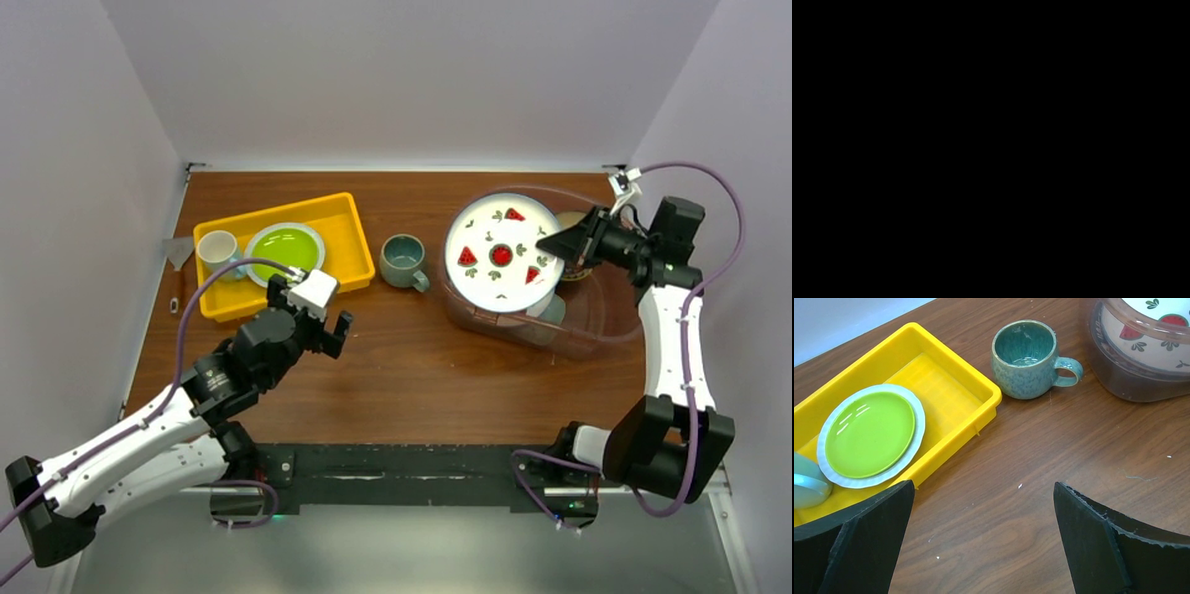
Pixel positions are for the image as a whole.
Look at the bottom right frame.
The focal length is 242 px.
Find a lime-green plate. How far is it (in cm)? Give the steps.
Pixel: (868, 434)
Opposite edges: (834, 469), (905, 399)
Apparent size = √((905 - 834)² + (469 - 399)²) = 100 px
Physical size ≈ 14.8 cm
Depth = focal length × physical size / apparent size = 242 × 14.8 / 100 = 35.8 cm
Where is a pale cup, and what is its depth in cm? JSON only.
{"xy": [806, 479], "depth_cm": 30.2}
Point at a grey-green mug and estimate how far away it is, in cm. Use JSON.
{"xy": [1026, 357], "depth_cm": 41.9}
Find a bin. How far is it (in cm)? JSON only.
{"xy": [1140, 384], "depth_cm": 33.3}
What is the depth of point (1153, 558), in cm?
5.7
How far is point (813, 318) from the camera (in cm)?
49.2
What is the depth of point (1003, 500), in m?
0.345
